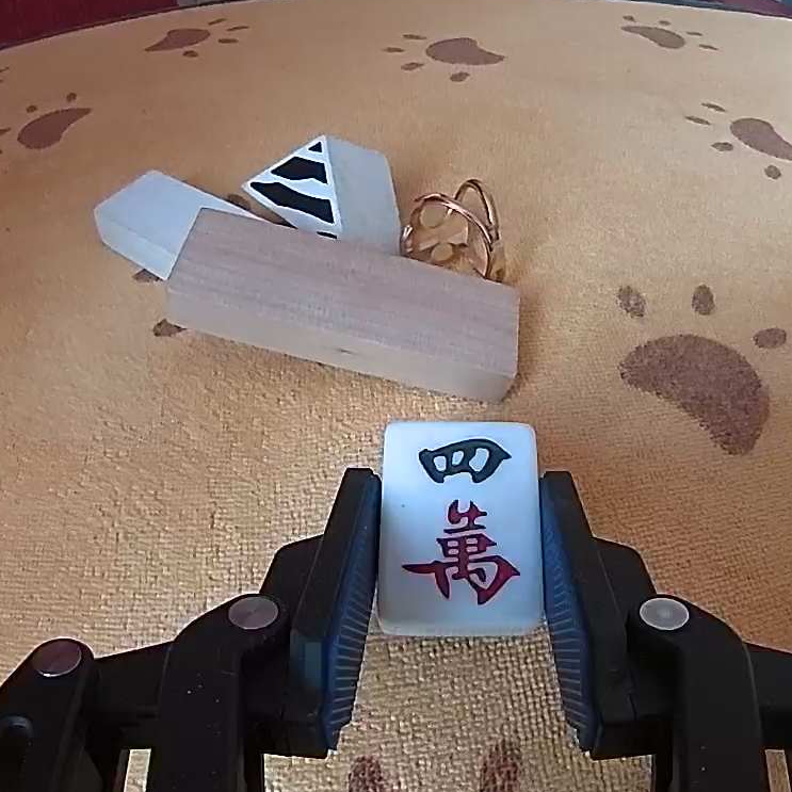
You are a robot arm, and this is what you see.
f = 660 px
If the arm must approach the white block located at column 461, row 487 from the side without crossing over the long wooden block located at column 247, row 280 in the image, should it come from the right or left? Right
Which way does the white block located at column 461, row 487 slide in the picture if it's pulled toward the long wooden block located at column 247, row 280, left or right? Left
